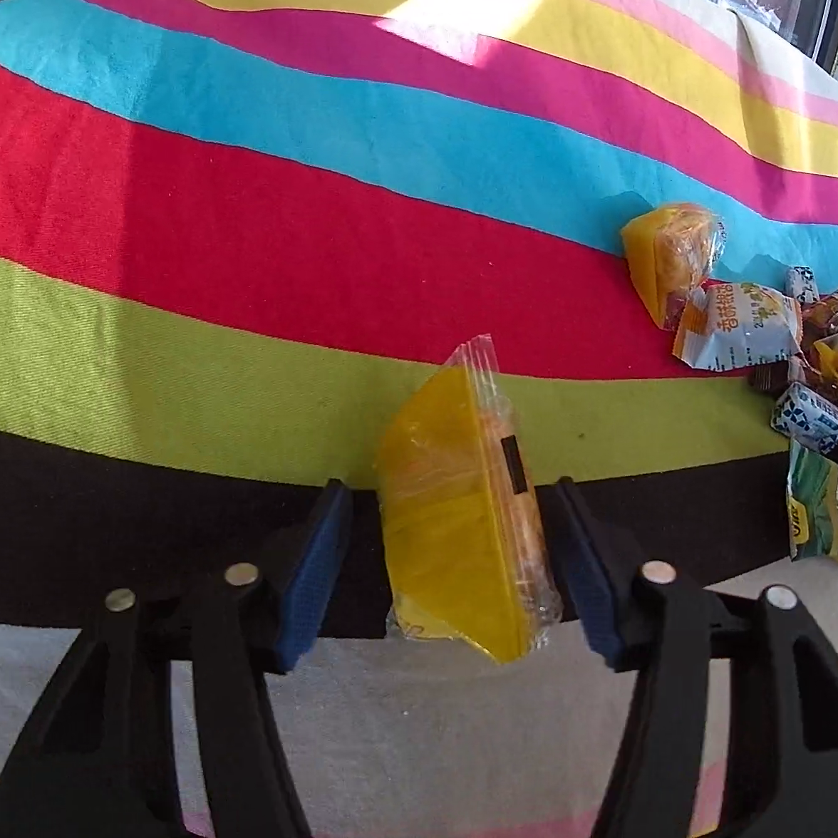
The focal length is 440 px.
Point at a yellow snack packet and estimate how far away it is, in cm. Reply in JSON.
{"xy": [463, 543], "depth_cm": 8.8}
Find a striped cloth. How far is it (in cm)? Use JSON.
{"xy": [190, 221], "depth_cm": 10.9}
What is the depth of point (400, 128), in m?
0.162
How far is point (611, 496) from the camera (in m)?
0.135
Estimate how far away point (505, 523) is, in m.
0.088
